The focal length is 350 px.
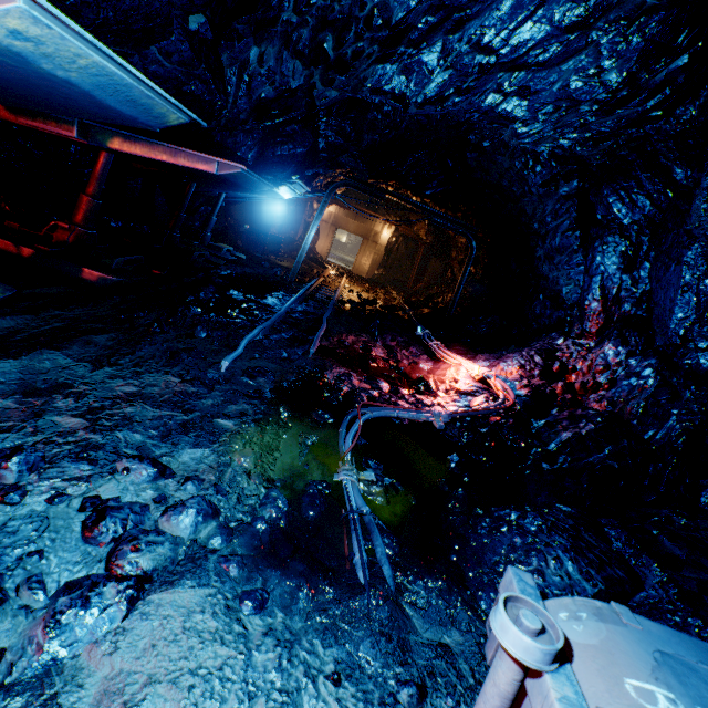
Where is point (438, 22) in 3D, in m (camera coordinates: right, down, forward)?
(0.67, -2.62, 2.80)

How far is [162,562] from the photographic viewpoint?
1.79m

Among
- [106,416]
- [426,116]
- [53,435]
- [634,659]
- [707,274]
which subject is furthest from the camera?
[426,116]

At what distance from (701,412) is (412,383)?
3646 mm

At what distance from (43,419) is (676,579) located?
449cm

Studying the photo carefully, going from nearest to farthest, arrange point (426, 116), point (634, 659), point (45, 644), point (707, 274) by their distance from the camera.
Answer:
point (45, 644)
point (634, 659)
point (707, 274)
point (426, 116)

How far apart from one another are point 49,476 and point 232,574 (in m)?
1.20

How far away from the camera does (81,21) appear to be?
2.00 metres

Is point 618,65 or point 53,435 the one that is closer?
point 53,435

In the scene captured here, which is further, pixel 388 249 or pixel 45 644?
pixel 388 249

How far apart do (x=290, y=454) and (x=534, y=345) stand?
19.1ft

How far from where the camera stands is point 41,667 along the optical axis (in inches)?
52.3

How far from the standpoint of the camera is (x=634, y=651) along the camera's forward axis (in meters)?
1.53

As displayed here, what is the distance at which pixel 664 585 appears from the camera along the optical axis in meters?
2.47

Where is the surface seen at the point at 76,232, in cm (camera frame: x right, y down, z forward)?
(-407, -178, 520)

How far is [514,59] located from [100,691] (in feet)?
15.0

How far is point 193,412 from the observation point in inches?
122

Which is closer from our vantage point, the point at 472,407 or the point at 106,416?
the point at 106,416

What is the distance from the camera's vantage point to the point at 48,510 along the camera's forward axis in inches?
73.6

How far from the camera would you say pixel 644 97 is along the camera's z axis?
2.82 metres

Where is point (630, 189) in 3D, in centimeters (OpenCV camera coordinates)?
(406, -242, 521)

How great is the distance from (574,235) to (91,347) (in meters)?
7.58

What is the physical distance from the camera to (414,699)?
160 cm
